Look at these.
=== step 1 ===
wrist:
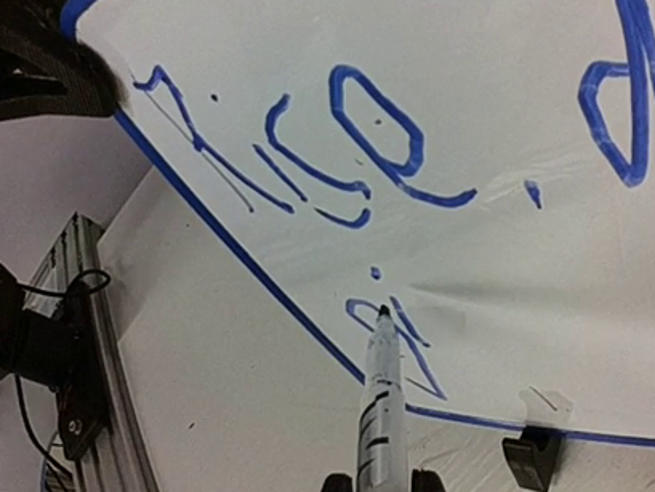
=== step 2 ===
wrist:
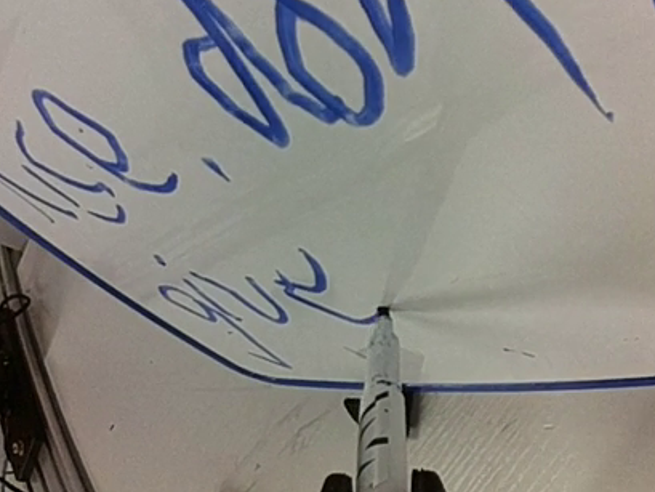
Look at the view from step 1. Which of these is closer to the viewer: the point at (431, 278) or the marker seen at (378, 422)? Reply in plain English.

Checking the point at (431, 278) against the marker seen at (378, 422), the one with less depth is the marker seen at (378, 422).

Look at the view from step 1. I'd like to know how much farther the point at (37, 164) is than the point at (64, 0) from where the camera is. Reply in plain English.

Along the optical axis, the point at (37, 164) is offset behind the point at (64, 0) by 16.9 in.

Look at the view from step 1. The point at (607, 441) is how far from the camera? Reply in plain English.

The point at (607, 441) appears at a camera distance of 7.2 in.

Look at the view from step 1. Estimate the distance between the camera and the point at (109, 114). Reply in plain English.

The point at (109, 114) is at a depth of 6.0 in.

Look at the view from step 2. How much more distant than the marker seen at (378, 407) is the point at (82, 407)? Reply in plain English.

The difference in camera distance, the point at (82, 407) minus the marker seen at (378, 407), is 11.6 in.

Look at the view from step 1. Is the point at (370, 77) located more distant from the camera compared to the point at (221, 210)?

No.

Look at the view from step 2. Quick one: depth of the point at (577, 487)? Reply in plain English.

The camera sees the point at (577, 487) at a depth of 6.8 in.

